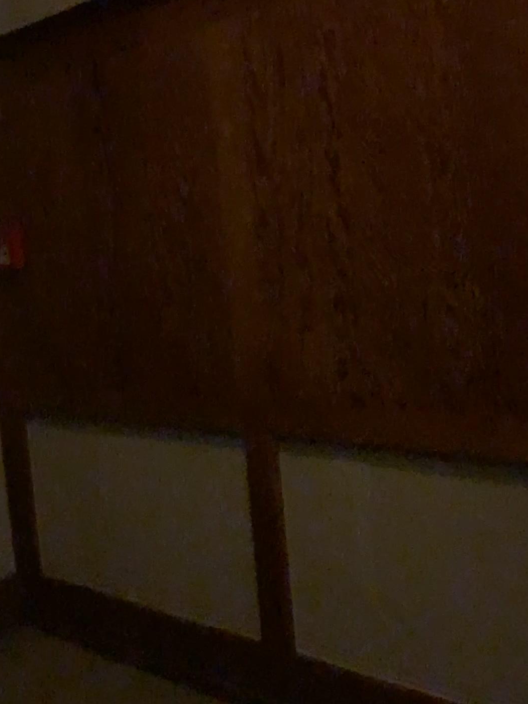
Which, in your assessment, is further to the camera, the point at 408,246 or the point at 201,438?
the point at 201,438

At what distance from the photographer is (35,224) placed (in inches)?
117

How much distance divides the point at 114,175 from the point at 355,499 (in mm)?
1292

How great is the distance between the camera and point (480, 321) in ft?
6.27

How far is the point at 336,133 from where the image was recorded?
6.79ft

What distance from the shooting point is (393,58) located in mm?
1928

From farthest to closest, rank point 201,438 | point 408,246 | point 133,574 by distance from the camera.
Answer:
point 133,574 → point 201,438 → point 408,246

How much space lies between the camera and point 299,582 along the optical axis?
2452mm

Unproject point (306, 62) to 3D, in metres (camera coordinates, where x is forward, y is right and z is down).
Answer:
(2.09, 0.11, -0.76)

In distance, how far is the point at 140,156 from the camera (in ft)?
8.34

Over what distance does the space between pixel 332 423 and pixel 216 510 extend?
1.97ft

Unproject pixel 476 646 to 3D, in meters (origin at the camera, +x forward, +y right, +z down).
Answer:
(2.10, 0.54, 0.74)

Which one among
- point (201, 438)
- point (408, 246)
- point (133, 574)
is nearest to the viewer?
point (408, 246)

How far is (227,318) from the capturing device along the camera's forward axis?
95.6 inches

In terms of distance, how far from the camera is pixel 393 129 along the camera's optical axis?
1962 millimetres

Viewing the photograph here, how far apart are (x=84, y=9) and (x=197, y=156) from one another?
0.72 m

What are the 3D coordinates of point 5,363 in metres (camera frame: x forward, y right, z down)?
(3.22, -1.02, 0.04)

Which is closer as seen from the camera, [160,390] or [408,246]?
[408,246]

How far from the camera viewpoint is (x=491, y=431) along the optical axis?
195cm

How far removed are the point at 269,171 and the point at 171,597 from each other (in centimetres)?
151

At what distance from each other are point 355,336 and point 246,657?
1137 millimetres

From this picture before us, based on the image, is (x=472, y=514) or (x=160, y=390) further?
(x=160, y=390)

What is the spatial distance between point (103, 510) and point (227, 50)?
66.3 inches
